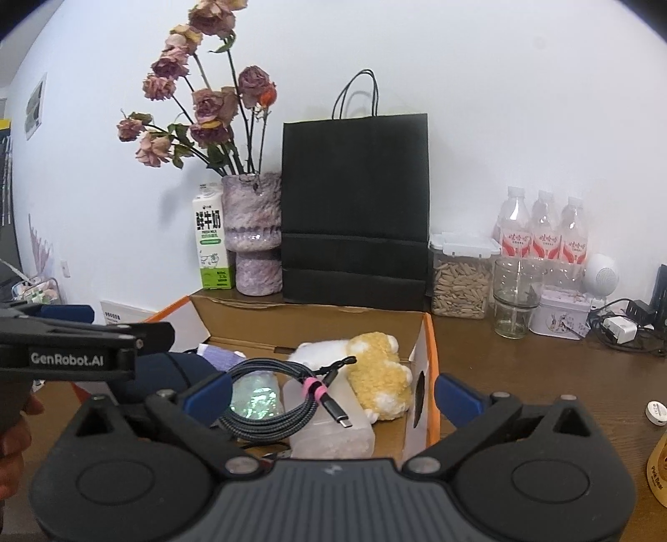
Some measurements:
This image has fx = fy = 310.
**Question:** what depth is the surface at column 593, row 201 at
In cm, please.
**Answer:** 41.5 cm

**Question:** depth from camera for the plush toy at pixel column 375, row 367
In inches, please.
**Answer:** 10.9 in

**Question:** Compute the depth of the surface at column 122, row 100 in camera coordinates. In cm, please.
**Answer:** 67.5 cm

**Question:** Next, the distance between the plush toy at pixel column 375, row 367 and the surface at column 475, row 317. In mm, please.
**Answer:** 286 mm

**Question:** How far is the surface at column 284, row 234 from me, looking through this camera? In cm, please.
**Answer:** 53.6 cm

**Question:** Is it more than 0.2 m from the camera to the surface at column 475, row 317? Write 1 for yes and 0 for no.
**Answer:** 1

